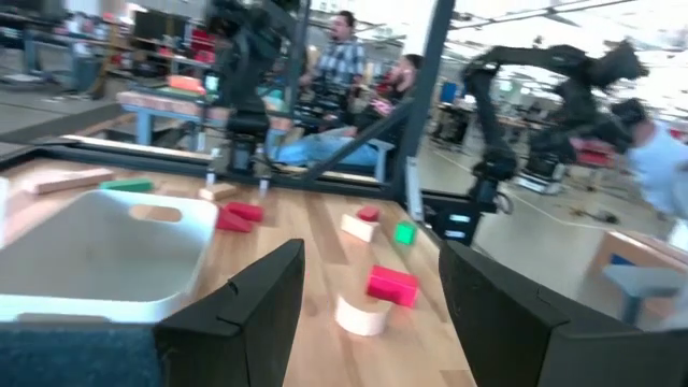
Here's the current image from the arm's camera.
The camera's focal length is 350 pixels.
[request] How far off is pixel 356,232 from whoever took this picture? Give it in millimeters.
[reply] 608 millimeters
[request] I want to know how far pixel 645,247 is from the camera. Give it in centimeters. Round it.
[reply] 216 centimeters
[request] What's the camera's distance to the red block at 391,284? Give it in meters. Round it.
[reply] 0.44 meters
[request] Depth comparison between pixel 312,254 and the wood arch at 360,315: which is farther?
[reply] Pixel 312,254
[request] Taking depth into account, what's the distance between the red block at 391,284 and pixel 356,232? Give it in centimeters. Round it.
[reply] 18 centimeters
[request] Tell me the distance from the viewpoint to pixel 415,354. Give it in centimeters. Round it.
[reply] 36 centimeters
